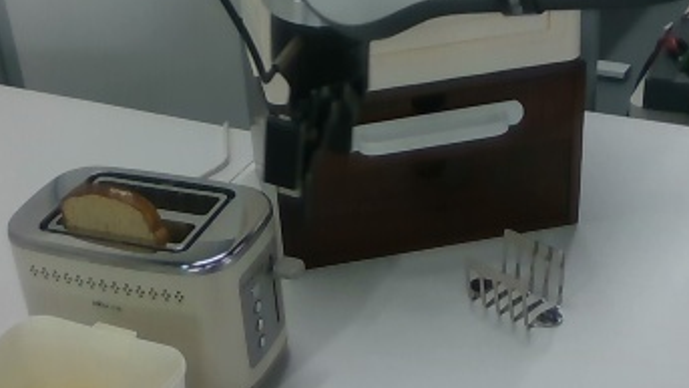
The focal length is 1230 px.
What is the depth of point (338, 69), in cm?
88.7
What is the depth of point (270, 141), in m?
0.898
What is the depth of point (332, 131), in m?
1.018
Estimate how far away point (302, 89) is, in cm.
89.8
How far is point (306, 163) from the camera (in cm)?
92.4
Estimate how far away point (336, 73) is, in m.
0.889
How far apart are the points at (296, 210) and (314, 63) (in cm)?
12.5
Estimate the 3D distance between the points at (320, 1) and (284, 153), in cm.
19.6
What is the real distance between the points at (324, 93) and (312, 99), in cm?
2.0
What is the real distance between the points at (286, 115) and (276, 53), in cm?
4.8
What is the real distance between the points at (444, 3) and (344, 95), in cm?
26.2
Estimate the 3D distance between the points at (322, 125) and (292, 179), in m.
0.050
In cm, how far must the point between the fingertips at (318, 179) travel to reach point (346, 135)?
4.7
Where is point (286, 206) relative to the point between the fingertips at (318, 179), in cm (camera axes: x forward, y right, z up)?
-4.6, -2.6, -2.2
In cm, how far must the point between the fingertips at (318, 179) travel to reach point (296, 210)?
5.8
